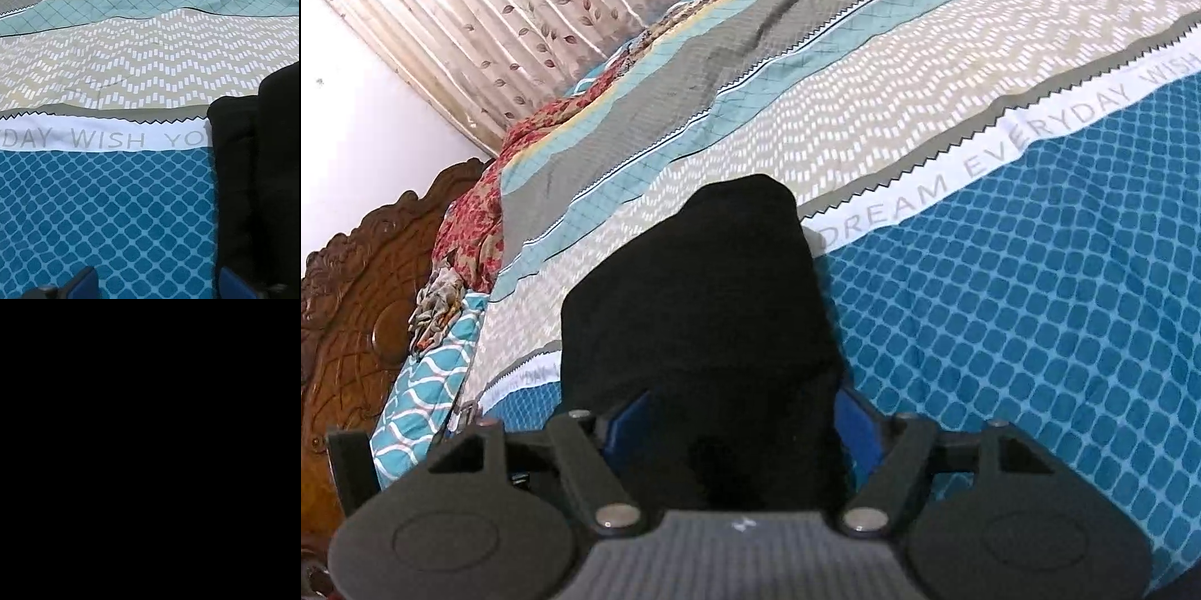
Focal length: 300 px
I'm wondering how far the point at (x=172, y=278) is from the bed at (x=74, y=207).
89 mm.
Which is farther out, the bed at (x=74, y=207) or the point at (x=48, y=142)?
The point at (x=48, y=142).
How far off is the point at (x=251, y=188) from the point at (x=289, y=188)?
25 mm.
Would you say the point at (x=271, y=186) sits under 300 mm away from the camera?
Yes.
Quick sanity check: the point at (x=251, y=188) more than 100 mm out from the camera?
Yes.
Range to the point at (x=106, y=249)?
186 mm.
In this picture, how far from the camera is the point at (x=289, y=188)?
144 mm.
